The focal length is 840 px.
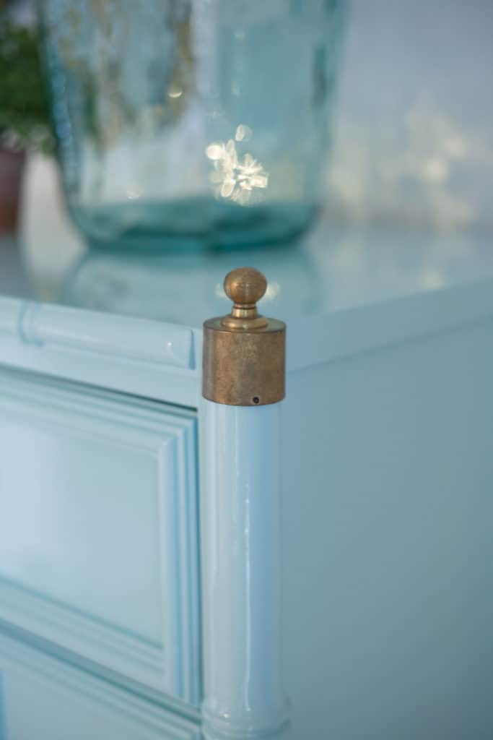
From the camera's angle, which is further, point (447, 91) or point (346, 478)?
point (447, 91)

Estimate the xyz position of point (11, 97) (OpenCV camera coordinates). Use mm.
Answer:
(-214, -247, 765)

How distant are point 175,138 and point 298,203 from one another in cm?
10

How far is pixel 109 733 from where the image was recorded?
45 centimetres

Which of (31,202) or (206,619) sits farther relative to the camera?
(31,202)

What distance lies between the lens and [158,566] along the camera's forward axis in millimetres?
406

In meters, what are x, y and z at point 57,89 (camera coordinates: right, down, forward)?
(-0.14, -0.21, 0.64)

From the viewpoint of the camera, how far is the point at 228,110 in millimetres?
566

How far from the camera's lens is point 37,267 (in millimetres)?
587

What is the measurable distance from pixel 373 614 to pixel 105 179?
0.36 metres

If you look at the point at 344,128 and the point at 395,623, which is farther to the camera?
the point at 344,128

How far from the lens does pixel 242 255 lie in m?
0.61

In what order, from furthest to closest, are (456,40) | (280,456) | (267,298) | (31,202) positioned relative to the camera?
1. (31,202)
2. (456,40)
3. (267,298)
4. (280,456)

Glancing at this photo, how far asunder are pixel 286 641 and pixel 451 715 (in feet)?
0.69

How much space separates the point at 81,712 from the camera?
0.47 m

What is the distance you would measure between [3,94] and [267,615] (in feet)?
1.91

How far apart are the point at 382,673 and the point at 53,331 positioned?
10.7 inches

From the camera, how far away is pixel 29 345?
44 cm

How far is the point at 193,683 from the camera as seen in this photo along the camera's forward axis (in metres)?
0.41

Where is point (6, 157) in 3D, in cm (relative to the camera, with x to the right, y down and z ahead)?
(-23, -20, 80)

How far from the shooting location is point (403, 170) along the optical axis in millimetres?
739

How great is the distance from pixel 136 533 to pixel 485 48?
19.0 inches

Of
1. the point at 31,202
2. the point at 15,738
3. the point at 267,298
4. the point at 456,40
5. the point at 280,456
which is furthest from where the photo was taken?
the point at 31,202
